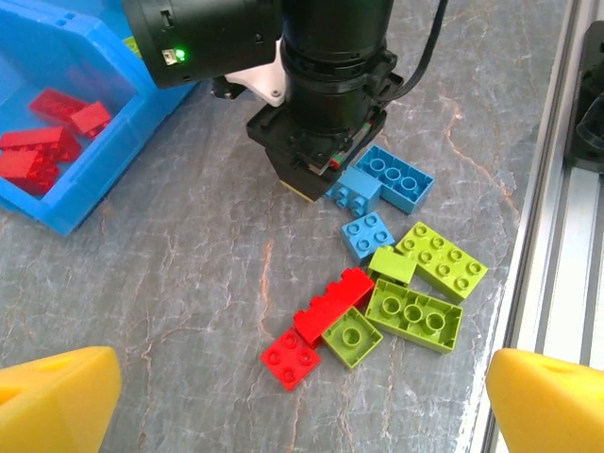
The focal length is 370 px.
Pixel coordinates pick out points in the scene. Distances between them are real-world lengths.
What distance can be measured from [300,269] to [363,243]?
0.06 m

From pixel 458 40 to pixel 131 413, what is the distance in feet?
1.61

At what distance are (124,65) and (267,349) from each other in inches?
10.79

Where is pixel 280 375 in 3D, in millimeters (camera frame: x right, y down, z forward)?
(-12, 103, 259)

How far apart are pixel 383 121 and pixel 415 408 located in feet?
0.67

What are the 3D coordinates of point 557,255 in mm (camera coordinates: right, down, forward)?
(211, 23, 299)

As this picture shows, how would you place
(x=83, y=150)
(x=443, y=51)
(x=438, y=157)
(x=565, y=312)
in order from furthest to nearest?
(x=443, y=51)
(x=83, y=150)
(x=438, y=157)
(x=565, y=312)

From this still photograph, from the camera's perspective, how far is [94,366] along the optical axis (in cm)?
8.3

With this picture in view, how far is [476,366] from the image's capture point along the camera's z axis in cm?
26.6

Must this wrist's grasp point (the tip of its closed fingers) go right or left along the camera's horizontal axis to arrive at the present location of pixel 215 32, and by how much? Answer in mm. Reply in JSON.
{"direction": "left", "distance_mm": 36}

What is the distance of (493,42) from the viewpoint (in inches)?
16.31

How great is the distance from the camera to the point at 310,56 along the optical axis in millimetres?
192

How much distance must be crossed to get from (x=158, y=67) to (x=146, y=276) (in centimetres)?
20.9

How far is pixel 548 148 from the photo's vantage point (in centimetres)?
34.5

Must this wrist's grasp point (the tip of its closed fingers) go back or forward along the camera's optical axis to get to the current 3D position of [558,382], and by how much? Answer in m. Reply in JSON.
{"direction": "back", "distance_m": 0.023}

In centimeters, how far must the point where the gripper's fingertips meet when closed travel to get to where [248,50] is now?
14.0

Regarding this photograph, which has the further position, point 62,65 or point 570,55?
point 570,55

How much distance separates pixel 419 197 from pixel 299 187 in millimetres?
100

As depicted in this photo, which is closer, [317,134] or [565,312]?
[317,134]

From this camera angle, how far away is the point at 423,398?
0.26 metres

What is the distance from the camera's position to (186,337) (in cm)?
29.5

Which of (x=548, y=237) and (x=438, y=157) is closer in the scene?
(x=548, y=237)

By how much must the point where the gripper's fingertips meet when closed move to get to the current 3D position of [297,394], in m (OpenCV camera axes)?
(-0.001, 0.086, 0.175)

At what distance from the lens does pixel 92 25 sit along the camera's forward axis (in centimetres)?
30.8

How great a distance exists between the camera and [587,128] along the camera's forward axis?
0.33m

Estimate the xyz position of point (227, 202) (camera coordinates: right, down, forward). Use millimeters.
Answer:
(-65, -23, 349)

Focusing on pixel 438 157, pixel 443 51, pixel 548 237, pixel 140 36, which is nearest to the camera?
pixel 140 36
